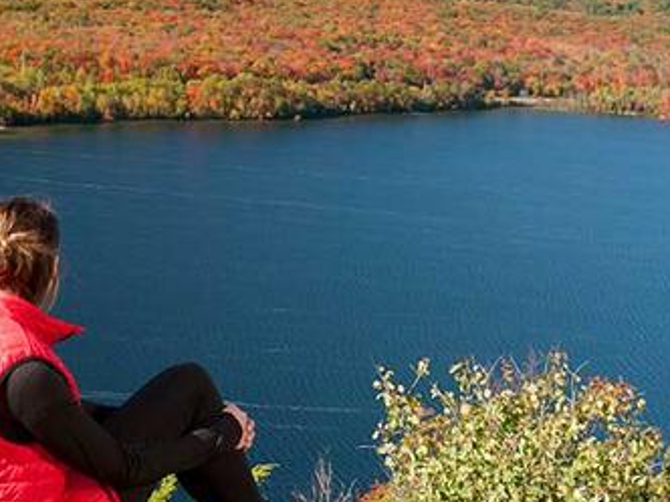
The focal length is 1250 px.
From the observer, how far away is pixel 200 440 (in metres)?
3.23

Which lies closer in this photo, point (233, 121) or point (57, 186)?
point (57, 186)

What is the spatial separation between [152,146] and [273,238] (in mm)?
21817

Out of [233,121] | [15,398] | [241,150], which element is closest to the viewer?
[15,398]

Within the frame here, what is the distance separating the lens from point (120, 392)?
28.1 meters

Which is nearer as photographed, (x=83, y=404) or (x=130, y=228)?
(x=83, y=404)

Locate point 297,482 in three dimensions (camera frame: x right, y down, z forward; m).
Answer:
(-0.74, 4.50, 24.34)

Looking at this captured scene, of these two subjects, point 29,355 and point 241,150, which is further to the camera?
point 241,150

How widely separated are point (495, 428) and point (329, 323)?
29844mm

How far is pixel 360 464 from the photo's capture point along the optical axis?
26.0 metres

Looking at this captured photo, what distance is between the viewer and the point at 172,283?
3809cm

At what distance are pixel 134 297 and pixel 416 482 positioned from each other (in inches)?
1221

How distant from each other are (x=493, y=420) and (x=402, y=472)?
30.8 inches

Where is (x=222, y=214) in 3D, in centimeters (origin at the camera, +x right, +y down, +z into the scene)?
(-443, -144, 4922)

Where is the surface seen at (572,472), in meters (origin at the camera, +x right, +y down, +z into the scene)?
(0.93, 0.88, 5.11)

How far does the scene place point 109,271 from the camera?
39.0 m

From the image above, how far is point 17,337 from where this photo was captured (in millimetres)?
2918

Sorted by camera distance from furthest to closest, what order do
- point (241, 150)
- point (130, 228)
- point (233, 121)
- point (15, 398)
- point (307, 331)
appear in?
point (233, 121) → point (241, 150) → point (130, 228) → point (307, 331) → point (15, 398)

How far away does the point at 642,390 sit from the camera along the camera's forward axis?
32314 millimetres

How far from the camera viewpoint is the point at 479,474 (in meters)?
5.39

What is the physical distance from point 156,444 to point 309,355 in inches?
1152

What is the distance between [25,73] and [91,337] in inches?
1915

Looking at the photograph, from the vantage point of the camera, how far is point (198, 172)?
193 ft
